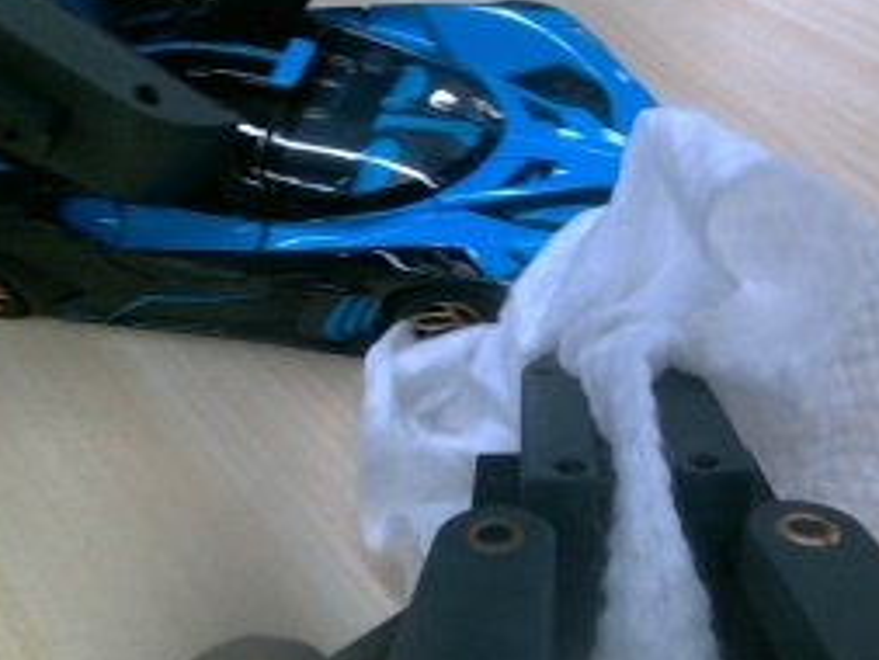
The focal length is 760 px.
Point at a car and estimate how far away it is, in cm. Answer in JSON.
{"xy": [439, 116], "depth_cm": 12.4}
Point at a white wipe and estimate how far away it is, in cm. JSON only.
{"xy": [731, 279], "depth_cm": 8.5}
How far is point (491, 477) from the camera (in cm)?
7.9
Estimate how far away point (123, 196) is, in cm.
10.5
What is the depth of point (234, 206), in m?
0.115
